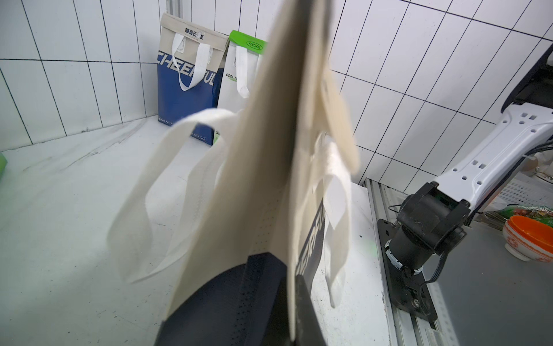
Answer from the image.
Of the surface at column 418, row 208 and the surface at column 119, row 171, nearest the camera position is the surface at column 418, row 208.
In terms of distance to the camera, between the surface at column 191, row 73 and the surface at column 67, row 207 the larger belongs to the surface at column 191, row 73.
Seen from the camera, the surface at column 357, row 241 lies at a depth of 39.3 centimetres.
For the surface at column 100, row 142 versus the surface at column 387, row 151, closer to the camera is the surface at column 100, row 142.
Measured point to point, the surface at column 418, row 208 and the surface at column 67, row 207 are 54.0 centimetres apart.
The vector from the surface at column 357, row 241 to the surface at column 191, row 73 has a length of 54.3 centimetres.
